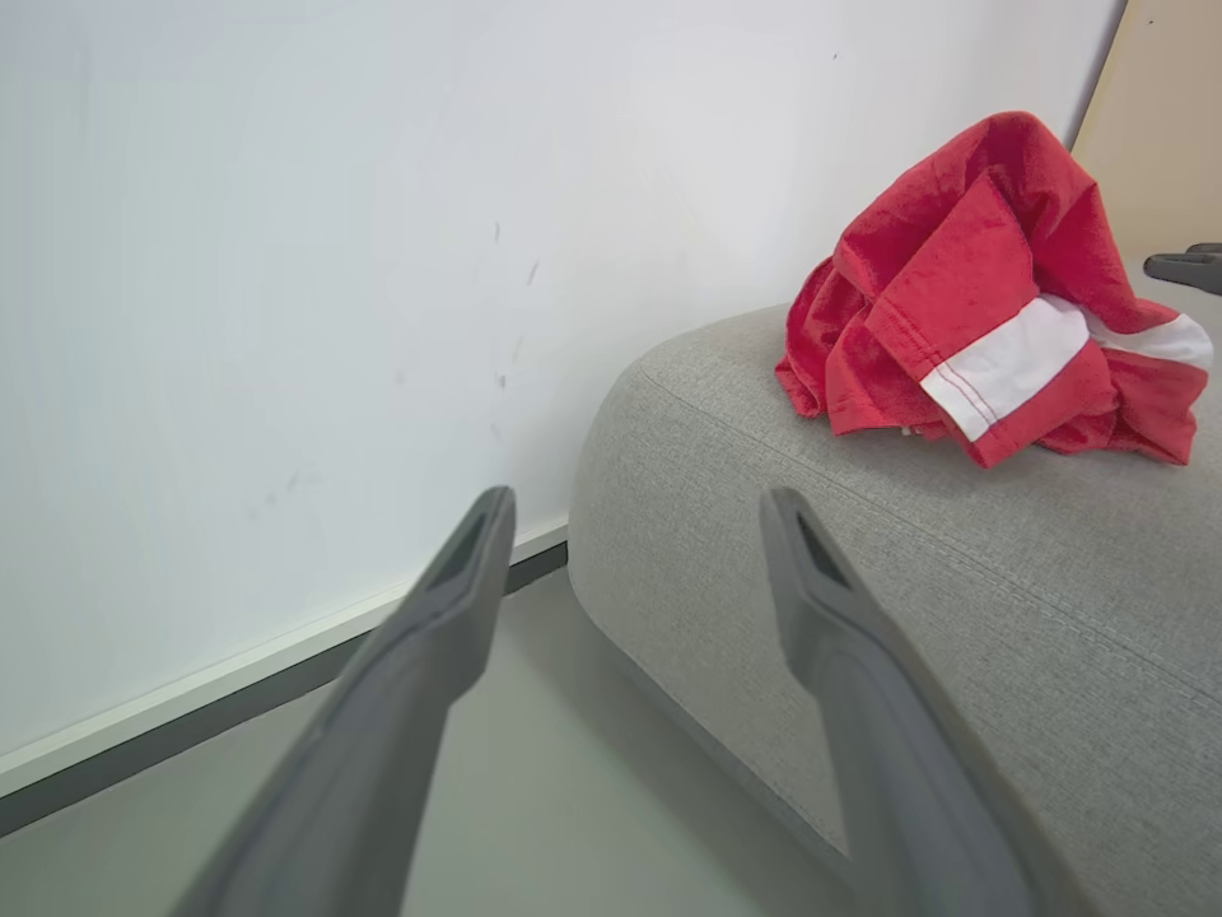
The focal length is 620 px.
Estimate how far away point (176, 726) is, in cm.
48.1
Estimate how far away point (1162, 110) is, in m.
1.006
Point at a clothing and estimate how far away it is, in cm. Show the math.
Location: (962, 305)
Opposite edges: (834, 252), (1205, 333)
Span in the image = √((1205 - 834)² + (333 - 252)²) = 380 px
Real span ≈ 20.5 cm
Depth = focal length × real span / span in the image = 620 × 20.5 / 380 = 33.4 cm
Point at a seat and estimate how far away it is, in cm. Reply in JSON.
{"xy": [1091, 611], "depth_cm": 28.7}
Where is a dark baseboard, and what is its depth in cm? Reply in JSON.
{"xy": [200, 715], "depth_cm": 49.1}
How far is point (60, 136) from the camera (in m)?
0.292
